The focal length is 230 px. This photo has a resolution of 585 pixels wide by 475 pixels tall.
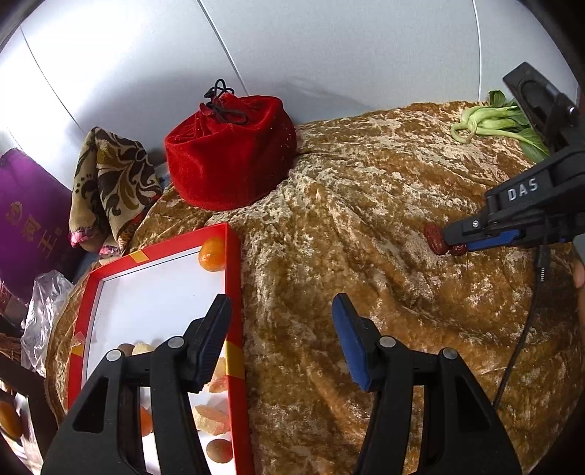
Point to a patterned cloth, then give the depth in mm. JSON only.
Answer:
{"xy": [109, 182], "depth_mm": 262}

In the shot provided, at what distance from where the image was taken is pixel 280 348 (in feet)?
0.51

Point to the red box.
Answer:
(234,292)

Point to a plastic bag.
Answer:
(44,311)

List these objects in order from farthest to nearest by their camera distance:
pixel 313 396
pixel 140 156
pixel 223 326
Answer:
pixel 140 156, pixel 313 396, pixel 223 326

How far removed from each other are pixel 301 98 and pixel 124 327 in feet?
1.30

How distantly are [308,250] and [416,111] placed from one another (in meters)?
0.28

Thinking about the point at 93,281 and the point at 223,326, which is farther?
the point at 93,281

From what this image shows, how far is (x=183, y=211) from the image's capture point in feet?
0.96

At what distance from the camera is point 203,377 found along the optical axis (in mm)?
67

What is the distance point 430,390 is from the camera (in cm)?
5.6

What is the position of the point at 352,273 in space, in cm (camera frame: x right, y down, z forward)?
(5.6, 2.7, 17.2)

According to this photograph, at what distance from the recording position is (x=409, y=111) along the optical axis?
26.3cm

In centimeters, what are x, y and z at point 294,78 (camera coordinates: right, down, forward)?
(2.0, -23.3, 26.7)

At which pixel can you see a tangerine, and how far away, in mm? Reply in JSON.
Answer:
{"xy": [212, 254], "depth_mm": 196}

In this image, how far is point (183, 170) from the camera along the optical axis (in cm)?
23.2

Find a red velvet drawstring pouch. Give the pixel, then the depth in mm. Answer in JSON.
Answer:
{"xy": [230, 154], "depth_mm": 213}

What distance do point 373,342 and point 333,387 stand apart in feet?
0.25

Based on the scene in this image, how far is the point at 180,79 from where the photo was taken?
0.866 ft

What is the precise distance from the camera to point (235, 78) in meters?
0.27

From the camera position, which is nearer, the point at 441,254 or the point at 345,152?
the point at 441,254

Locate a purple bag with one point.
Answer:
(29,219)

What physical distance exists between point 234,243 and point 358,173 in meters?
0.15
